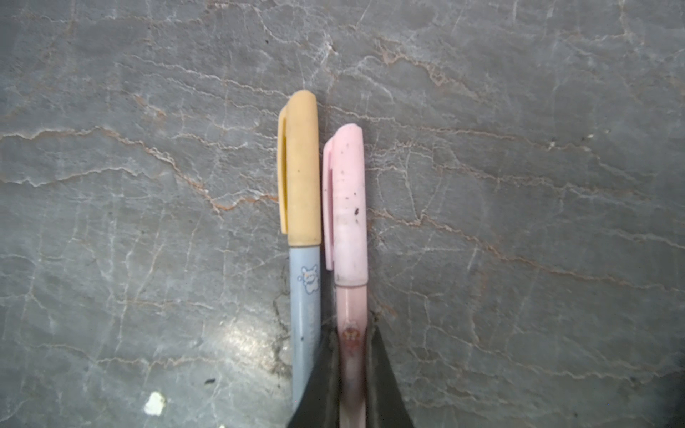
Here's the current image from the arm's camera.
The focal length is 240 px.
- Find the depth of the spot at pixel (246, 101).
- 0.110m.
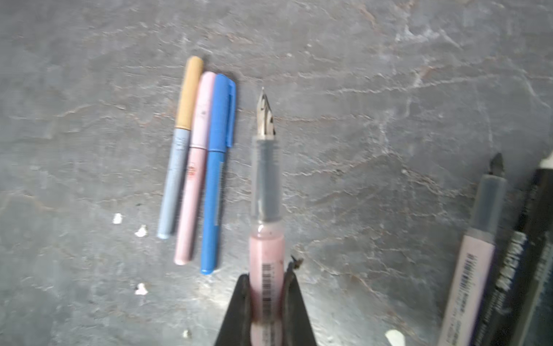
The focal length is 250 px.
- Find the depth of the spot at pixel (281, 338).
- 0.070m.
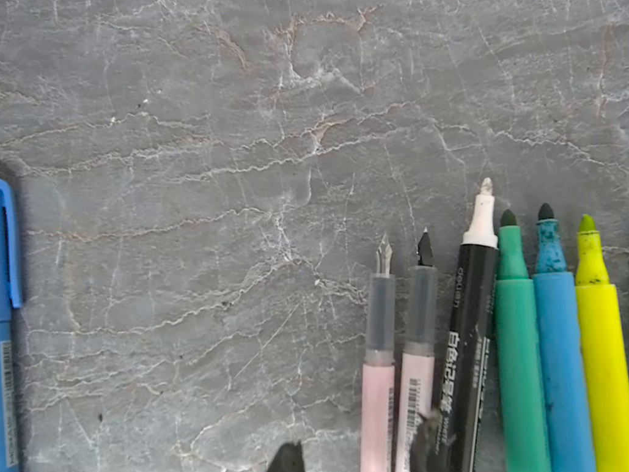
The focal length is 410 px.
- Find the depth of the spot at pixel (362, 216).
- 0.169m.
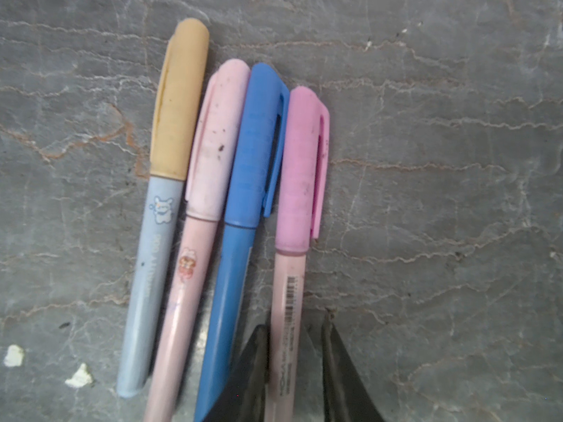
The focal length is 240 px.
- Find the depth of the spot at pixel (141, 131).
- 0.104m.
